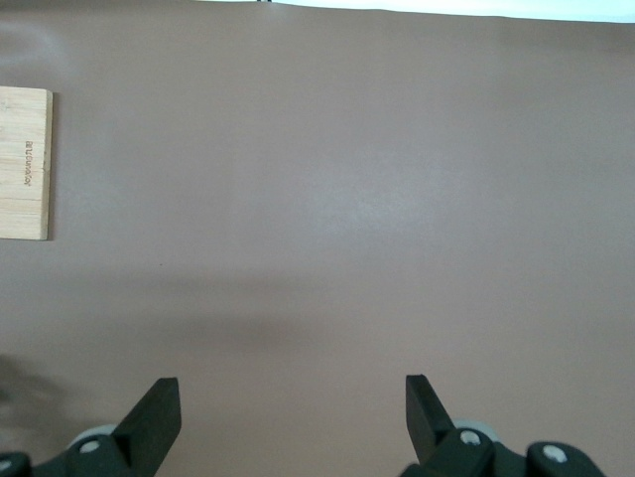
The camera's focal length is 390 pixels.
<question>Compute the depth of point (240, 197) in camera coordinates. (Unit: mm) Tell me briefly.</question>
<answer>From the lens, point (240, 197) is about 625 mm away.</answer>
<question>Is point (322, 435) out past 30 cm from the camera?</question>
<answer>yes</answer>
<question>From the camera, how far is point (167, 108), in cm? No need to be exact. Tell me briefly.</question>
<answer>The distance from the camera to point (167, 108) is 62 cm.</answer>
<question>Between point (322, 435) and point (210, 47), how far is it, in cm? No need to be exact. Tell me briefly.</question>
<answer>The straight-line distance between point (210, 47) and point (322, 435) is 66 cm.</answer>
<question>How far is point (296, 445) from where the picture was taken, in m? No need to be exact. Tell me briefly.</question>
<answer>Along the camera's viewing axis, point (296, 445) is 0.64 m out.</answer>
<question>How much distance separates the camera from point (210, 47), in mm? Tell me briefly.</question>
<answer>From where the picture was taken, point (210, 47) is about 617 mm away.</answer>
